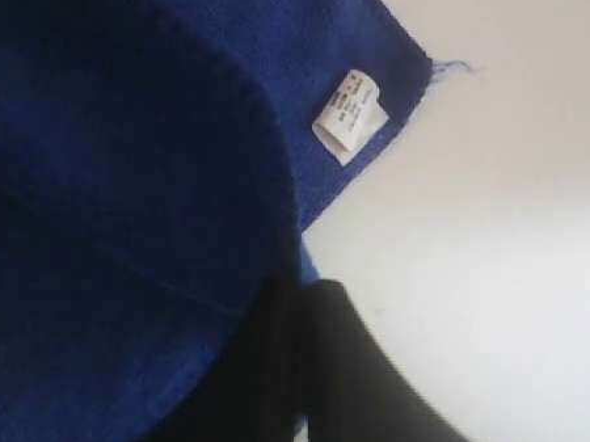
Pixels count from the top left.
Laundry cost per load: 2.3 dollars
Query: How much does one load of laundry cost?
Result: 2.3 dollars
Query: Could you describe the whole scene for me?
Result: A dark blue cloth with a small white tag near one corner is spread and folded over a pale surface. Some loose threads stick out from that corner. Dark, blurry gripper fingers reach in from the bottom of the view.
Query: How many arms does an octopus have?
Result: Eight arms
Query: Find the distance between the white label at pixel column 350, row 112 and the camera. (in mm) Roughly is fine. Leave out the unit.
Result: 198
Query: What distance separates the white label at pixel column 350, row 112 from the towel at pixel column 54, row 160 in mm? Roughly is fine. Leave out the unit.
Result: 89
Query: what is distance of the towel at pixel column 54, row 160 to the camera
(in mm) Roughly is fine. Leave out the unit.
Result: 150
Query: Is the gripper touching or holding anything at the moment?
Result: It seems to be touching the blue cloth.
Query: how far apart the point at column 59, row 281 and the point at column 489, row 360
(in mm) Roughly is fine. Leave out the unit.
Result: 145
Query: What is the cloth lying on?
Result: The blue cloth is lying on a white surface.
